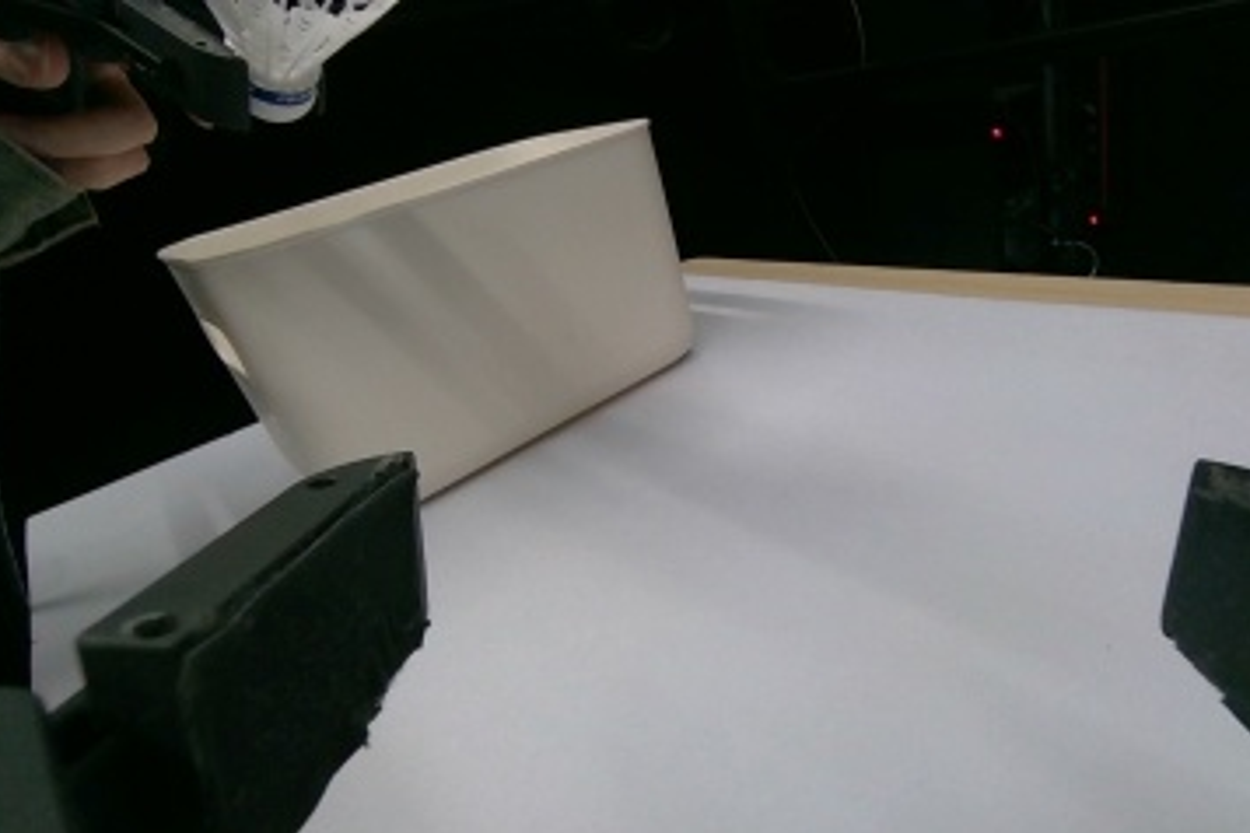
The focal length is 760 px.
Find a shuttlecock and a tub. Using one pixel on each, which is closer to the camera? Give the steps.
Shuttlecock: pixel (299, 43), depth ≈ 22.5 cm
Tub: pixel (449, 323), depth ≈ 38.9 cm
Depths: 22.5 < 38.9
Closer: shuttlecock
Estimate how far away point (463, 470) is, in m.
0.417
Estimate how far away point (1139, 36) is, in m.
0.889
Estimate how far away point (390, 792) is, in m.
0.243
